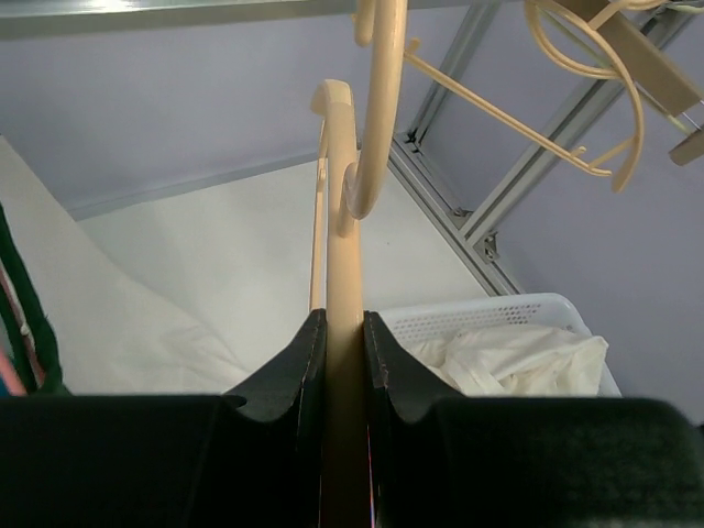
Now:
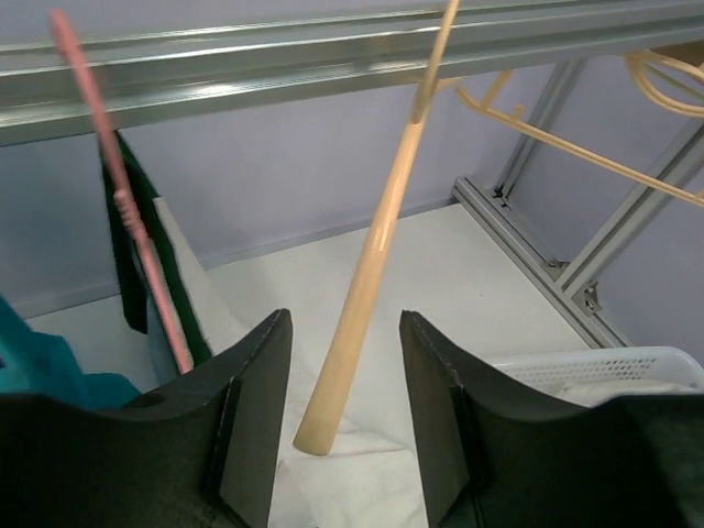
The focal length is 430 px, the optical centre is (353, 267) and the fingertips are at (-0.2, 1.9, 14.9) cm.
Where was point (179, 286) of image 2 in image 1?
[13, 253]
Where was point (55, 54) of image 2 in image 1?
out of view
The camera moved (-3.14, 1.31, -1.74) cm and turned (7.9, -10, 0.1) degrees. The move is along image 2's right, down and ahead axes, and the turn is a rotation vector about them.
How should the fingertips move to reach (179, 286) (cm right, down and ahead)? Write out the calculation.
Same point in image 1: (13, 253)
Lens distortion: small
Corrected for the turn = (13, 253) rotated by (-7.9, 10, -0.1) degrees = (120, 311)
Disparity in x = 120 − 179 = -59 px
Pixels from centre = 120 − 353 = -233 px
Depth = (focal length × move right − pixels from centre × move ahead) / disparity = (430 × (-3.14) − (-233) × (-1.74)) / (-59) = (-1350.2 − 405.42) / (-59) = -1755.62 / (-59) = 29.8 cm
Right of the camera = (x − centre x) × depth / focal length = (179 − 353) × 29.8 / 430 = -12.1 cm
Down from the camera = (y − centre y) × depth / focal length = (286 − 267) × 29.8 / 430 = 1.3 cm
From the fingertips = (right, down, depth) − fingertips = (-12.1, 1.3, 29.8) − (-0.2, 1.9, 14.9) = (-11.9, -0.6, 14.9) cm
Would the fingertips close on that exact spot? no
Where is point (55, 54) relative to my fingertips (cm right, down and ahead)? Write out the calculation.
Same point in image 1: out of view, so can't triangulate
Depth ≈ 16.7 cm
Right of the camera ≈ -11.7 cm
Down from the camera ≈ -8.4 cm
From the fingertips = (right, down, depth) − fingertips = (-11.7, -8.4, 16.7) − (-0.2, 1.9, 14.9) = (-11.5, -10.3, 1.8) cm
Would the fingertips close on that exact spot? no
